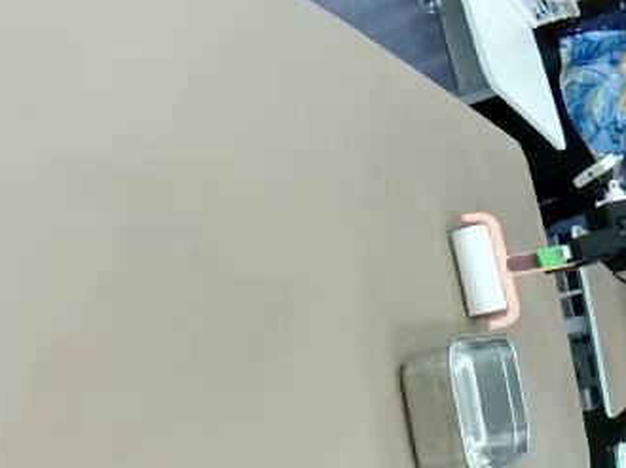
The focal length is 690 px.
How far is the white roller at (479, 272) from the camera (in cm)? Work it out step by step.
Physical size: about 10.1 cm
Opposite edges: (468, 226), (489, 312)
Apparent size = sqrt((489 - 468)^2 + (312 - 226)^2) = 89 px
Distance = focal length * physical size / apparent size = 690 * 10.1 / 89 = 78.3 cm
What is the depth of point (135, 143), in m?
0.397
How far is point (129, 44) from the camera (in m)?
0.409
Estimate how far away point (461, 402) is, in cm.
58.1
